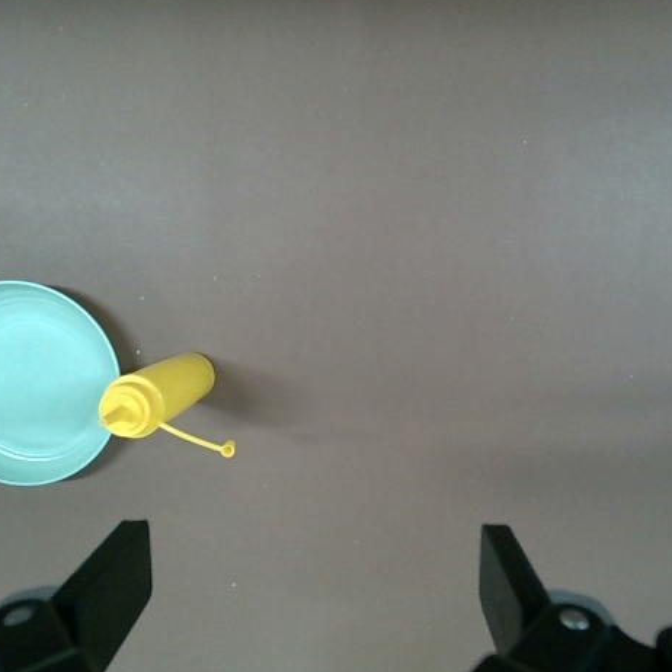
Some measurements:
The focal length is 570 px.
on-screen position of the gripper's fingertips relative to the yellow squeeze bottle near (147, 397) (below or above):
below
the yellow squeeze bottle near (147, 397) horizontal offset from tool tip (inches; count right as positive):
-5
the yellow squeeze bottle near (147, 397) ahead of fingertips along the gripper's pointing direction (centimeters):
24
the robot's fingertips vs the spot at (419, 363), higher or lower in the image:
lower
